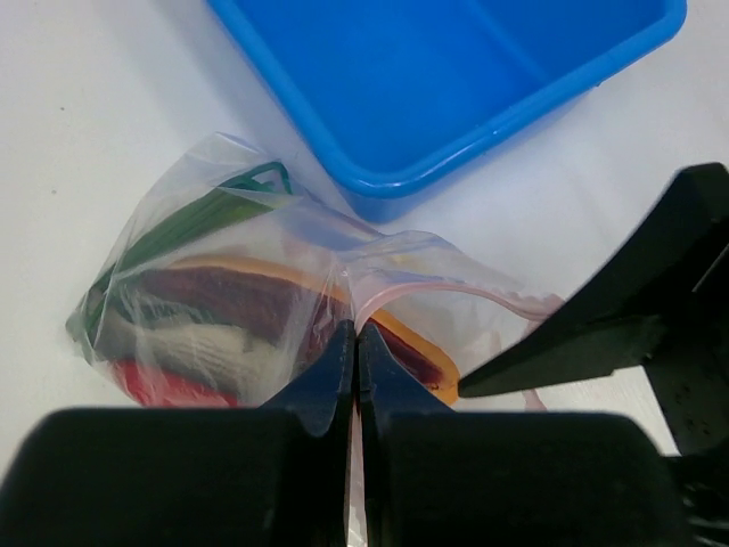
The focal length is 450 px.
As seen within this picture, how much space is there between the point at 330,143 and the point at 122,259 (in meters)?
0.189

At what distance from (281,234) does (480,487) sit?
34.2cm

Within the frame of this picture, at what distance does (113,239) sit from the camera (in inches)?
15.21

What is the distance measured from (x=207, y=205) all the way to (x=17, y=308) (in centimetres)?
18.1

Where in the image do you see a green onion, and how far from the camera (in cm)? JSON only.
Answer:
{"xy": [183, 234], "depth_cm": 34.9}

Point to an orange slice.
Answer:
(424,348)

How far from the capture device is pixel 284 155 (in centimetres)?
41.8

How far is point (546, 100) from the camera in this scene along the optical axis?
29.6 centimetres

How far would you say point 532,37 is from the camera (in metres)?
0.436

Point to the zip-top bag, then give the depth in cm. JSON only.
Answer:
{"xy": [216, 268], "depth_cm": 32.9}

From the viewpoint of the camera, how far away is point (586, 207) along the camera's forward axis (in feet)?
1.352

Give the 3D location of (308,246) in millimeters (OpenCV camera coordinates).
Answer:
(-46, -25, 356)

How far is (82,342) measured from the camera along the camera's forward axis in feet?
1.113

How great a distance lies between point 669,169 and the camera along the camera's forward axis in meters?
0.429

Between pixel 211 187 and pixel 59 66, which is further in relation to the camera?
pixel 59 66

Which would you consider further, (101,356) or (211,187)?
(211,187)

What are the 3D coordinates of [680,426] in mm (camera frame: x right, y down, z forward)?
(117, 56, 164)

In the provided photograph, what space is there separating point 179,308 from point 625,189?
1.343 feet

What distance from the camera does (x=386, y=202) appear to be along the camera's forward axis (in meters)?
0.341

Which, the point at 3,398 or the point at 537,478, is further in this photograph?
the point at 3,398
